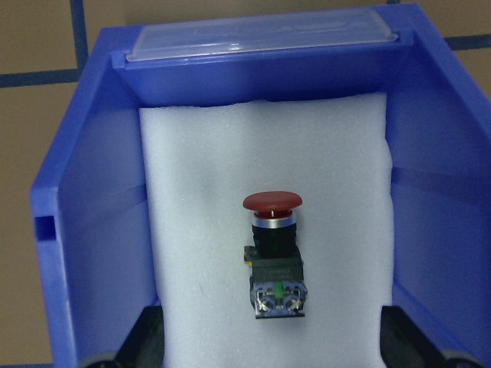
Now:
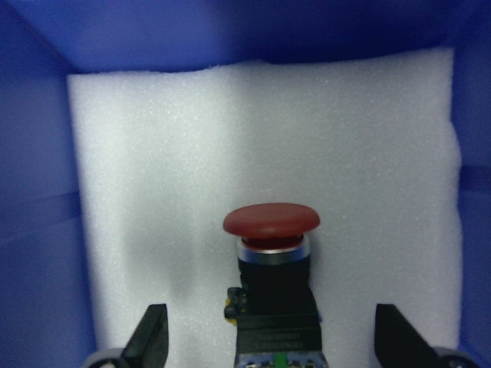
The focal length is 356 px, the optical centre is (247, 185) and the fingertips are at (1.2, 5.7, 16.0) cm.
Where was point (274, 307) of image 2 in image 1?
[274, 254]
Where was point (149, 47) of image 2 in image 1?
[195, 92]
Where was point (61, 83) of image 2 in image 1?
[136, 114]
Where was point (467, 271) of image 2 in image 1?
[396, 235]
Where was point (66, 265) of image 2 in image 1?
[140, 232]
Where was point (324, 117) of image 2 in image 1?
[305, 136]
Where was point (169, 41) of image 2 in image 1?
[208, 89]
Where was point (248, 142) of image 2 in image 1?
[256, 152]
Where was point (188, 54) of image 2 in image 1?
[218, 96]
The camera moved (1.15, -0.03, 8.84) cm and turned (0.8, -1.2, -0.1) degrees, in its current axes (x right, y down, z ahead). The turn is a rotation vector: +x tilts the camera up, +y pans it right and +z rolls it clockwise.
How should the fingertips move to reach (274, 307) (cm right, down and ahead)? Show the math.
Match in image 1: (274, 254)
Lens distortion: small
Without the rotation = (274, 254) rotated by (-0.8, 1.2, 0.1) degrees = (281, 259)
Parallax in y = 259 - 307 = -48 px
Pixels from centre = 259 - 185 = 74 px
Depth = (focal length * move down - pixels from centre * move ahead) / parallax = (356 * (-0.03) - 74 * 8.84) / (-48) = (-10.68 - 654.16) / (-48) = -664.84 / (-48) = 13.9 cm
Right of the camera = (x - centre x) * depth / focal length = (274 - 247) * 13.9 / 356 = 1.1 cm
Down from the camera = (y - centre y) * depth / focal length = (307 - 185) * 13.9 / 356 = 4.8 cm
Offset = (right, down, depth) - fingertips = (1.1, 4.8, 13.9) - (1.2, 5.7, 16.0) = (-0.1, -0.9, -2.1) cm
Between the fingers? maybe
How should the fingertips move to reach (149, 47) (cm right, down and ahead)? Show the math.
Match in image 1: (195, 92)
Lens distortion: small
Without the rotation = (195, 92) rotated by (-0.8, 1.2, 0.1) degrees = (203, 97)
Parallax in x = 203 - 149 = 54 px
Pixels from centre = 203 - 247 = -44 px
Depth = (focal length * move right - pixels from centre * move ahead) / parallax = (356 * 1.15 - (-44) * 8.84) / 54 = (409.4 - (-388.96)) / 54 = 798.36 / 54 = 14.8 cm
Right of the camera = (x - centre x) * depth / focal length = (149 - 247) * 14.8 / 356 = -4.1 cm
Down from the camera = (y - centre y) * depth / focal length = (47 - 185) * 14.8 / 356 = -5.7 cm
Offset = (right, down, depth) - fingertips = (-4.1, -5.7, 14.8) - (1.2, 5.7, 16.0) = (-5.3, -11.4, -1.2) cm
Between the fingers? no
